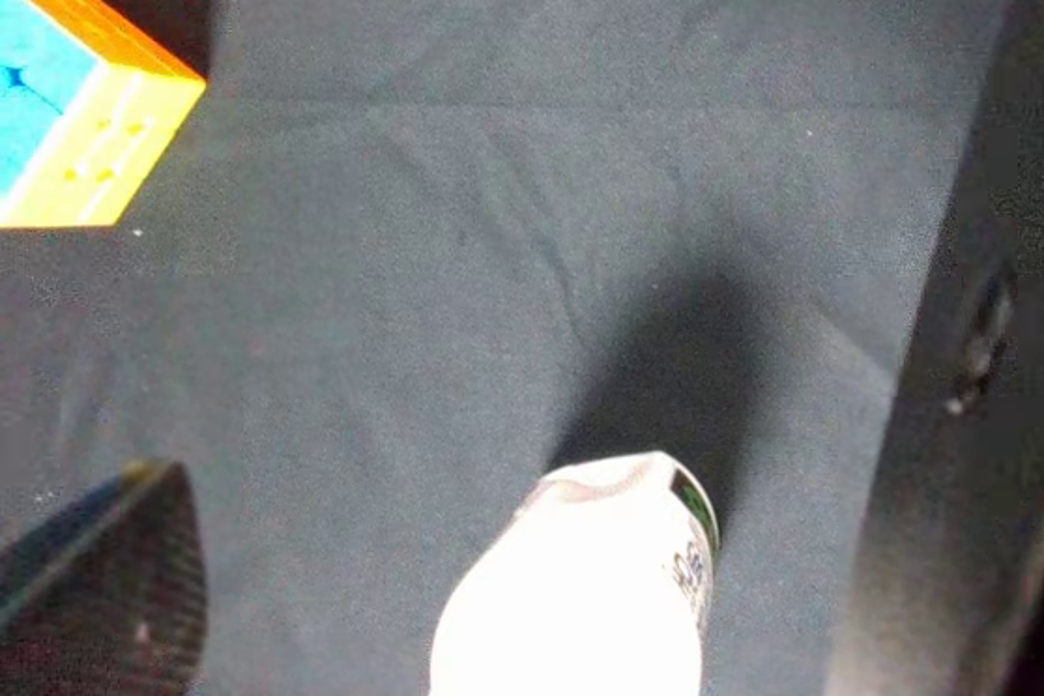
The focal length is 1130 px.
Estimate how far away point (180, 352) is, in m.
0.364
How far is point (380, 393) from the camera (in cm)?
35.5
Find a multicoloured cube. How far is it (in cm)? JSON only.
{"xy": [75, 98], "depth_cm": 30.3}
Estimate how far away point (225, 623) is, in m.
0.369
